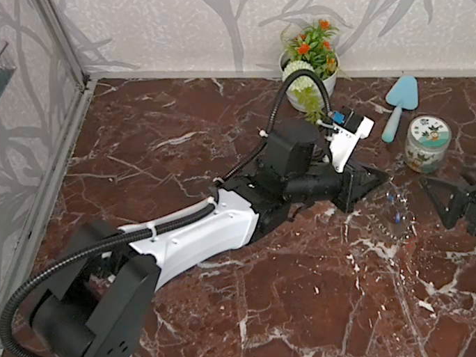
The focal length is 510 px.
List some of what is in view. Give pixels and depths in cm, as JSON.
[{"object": "teal toy trowel", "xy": [404, 93], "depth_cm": 119.4}]
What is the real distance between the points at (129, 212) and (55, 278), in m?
0.533
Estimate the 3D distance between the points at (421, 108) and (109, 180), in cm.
69.9
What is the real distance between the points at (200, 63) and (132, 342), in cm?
84.8
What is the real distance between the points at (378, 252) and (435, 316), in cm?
14.6
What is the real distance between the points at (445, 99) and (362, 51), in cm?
22.7
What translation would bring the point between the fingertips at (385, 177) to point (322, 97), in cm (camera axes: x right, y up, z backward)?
-10.3, 12.6, 6.7
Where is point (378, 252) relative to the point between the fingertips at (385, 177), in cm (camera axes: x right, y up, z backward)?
0.7, -15.2, -12.6
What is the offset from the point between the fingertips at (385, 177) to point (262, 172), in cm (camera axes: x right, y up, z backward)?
-18.8, 2.0, 12.2
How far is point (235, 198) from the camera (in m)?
0.640
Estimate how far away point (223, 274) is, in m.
0.922
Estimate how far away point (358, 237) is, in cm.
97.0
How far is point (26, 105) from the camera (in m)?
1.068
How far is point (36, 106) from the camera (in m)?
1.108
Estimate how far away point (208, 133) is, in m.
1.133
